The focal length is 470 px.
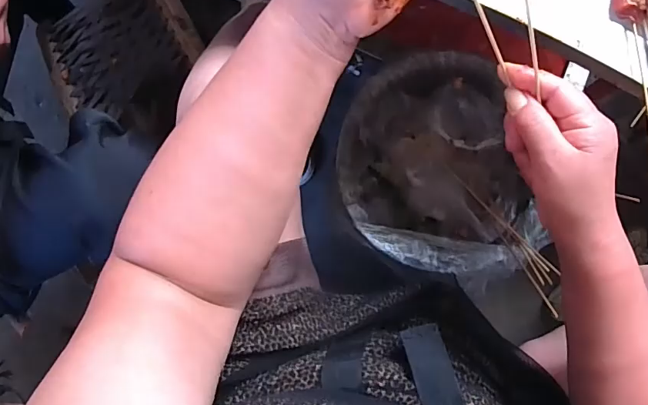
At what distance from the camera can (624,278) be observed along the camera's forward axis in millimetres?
272

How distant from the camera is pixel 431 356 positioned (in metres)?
0.361

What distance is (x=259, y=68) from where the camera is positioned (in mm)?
259

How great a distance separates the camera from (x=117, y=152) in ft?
1.274

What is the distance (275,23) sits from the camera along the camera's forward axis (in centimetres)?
25.4

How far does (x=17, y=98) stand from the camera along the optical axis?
907 millimetres

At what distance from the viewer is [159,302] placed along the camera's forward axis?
0.261 m
